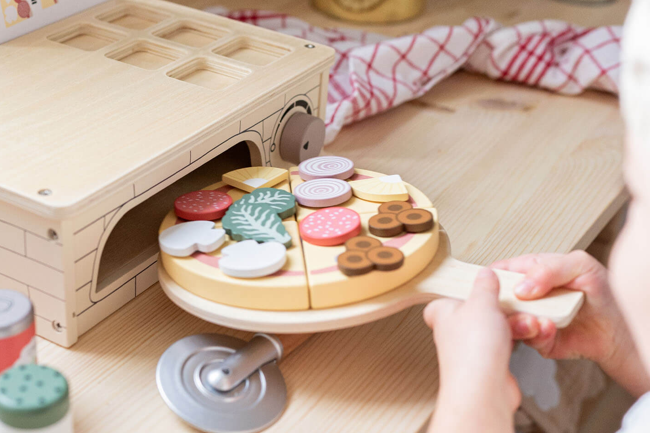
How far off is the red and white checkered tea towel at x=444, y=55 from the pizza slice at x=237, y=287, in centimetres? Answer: 44 centimetres
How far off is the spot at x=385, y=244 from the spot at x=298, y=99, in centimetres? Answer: 16 centimetres
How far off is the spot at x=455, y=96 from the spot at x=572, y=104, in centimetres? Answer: 10 centimetres
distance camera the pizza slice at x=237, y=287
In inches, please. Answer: 28 inches
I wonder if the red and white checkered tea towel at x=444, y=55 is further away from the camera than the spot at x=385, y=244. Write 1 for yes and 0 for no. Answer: 1
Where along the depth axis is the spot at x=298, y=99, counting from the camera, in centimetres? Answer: 86 centimetres
